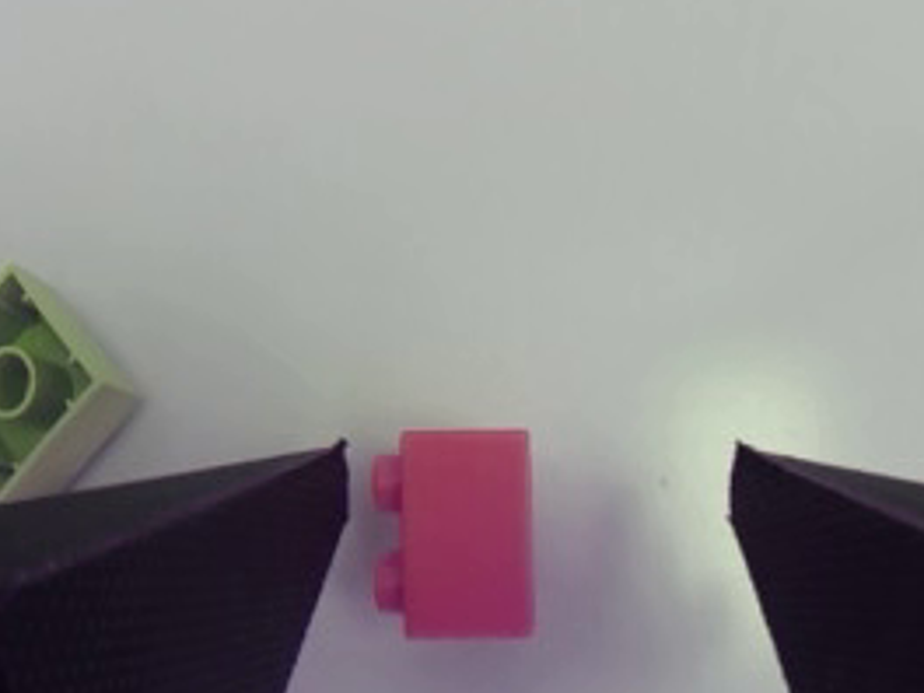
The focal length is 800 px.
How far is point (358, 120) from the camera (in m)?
0.161
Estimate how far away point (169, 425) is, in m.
0.139
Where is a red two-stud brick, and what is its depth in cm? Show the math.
Location: (467, 533)
Opposite edges: (394, 537), (531, 533)
Span in the image = sqrt((531 - 394)^2 + (537 - 533)^2) = 137 px
Real span ≈ 2.0 cm
Depth = focal length * real span / span in the image = 800 * 2.0 / 137 = 11.7 cm
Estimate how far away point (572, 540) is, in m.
0.140
